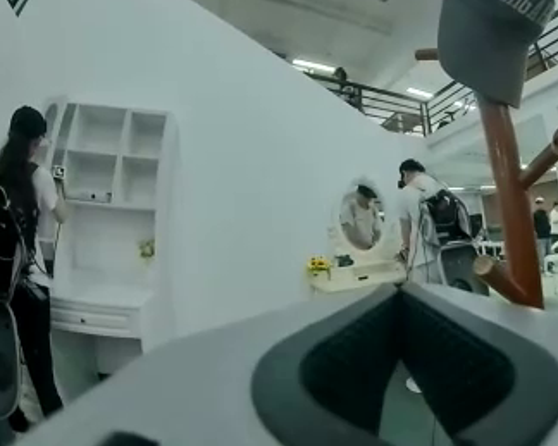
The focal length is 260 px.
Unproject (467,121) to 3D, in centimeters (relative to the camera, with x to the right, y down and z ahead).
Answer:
(268.2, -144.1, 289.5)

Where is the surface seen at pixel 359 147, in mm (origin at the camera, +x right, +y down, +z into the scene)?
(710, -692, 2261)

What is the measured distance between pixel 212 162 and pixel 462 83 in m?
1.897

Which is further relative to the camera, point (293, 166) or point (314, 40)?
point (314, 40)

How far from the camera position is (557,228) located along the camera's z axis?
142.43 inches

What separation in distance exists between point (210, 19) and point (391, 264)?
266.9 cm

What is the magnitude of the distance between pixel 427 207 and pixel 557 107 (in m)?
2.345

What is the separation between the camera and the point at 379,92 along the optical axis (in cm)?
392.5

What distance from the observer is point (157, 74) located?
191.1 cm

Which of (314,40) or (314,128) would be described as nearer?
(314,128)

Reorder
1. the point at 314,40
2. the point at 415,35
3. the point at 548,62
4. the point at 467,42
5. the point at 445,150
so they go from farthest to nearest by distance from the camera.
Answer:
the point at 314,40 → the point at 415,35 → the point at 445,150 → the point at 548,62 → the point at 467,42

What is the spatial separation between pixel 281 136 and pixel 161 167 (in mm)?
909

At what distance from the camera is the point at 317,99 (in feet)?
7.221

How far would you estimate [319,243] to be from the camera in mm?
2064

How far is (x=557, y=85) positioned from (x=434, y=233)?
255.3 cm

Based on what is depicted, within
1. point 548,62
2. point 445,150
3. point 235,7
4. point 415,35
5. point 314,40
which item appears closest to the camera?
point 548,62

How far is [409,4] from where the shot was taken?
3553 mm

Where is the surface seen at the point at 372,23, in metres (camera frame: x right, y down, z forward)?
(1.741, -4.397, 4.416)

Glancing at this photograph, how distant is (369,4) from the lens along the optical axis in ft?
12.777

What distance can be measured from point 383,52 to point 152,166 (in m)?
6.098

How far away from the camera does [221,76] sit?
2006mm

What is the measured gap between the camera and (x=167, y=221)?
1831 millimetres

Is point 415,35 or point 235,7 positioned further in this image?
point 235,7
